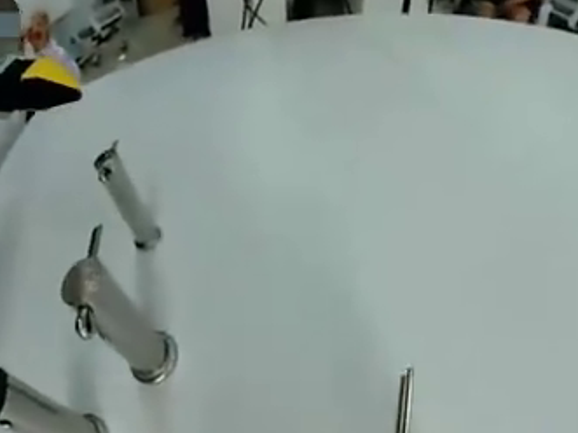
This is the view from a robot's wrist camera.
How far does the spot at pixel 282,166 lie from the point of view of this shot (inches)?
9.6 inches
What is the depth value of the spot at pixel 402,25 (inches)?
18.4 inches
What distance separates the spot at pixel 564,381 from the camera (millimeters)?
118 millimeters
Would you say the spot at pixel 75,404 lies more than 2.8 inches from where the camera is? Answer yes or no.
yes
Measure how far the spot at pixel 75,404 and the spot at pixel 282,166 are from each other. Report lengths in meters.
0.185 meters
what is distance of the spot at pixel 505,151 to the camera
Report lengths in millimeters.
237 millimeters
